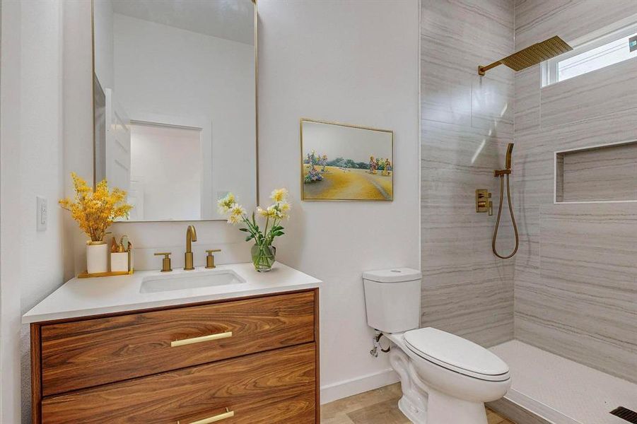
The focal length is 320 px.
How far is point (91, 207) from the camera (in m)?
1.271
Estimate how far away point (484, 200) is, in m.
2.426
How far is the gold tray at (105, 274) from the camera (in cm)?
132.7
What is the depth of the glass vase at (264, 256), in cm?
147.0
